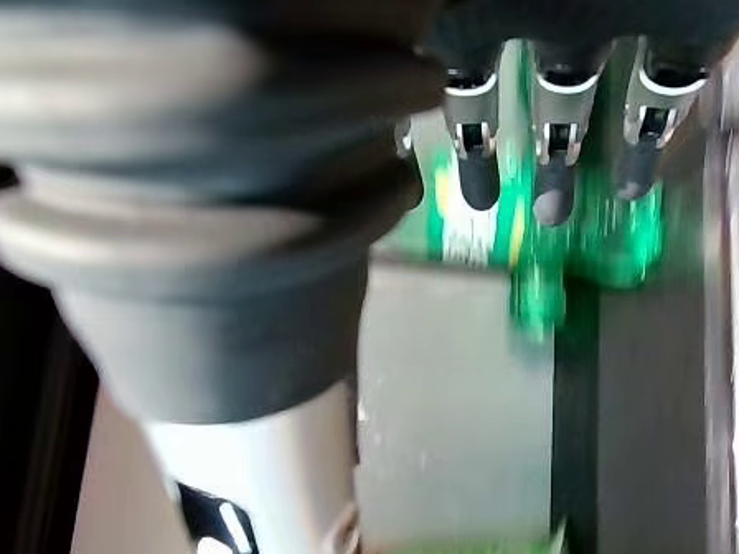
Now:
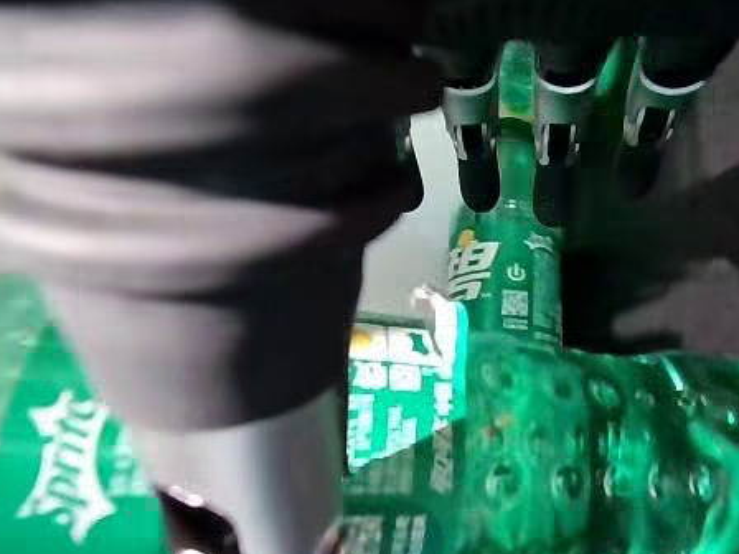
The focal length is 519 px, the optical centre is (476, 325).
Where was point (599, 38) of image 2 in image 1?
on the gripper
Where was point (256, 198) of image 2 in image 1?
on the gripper
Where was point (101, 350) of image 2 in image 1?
on the gripper
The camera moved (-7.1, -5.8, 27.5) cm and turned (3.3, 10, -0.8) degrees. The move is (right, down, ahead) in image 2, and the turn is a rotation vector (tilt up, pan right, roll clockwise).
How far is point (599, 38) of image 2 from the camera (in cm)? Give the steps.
In image 1: it moves with the camera, so can't triangulate
Depth by eye ≈ 7.7 cm
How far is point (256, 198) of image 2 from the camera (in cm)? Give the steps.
In image 1: it moves with the camera, so can't triangulate
Depth by eye ≈ 5.0 cm
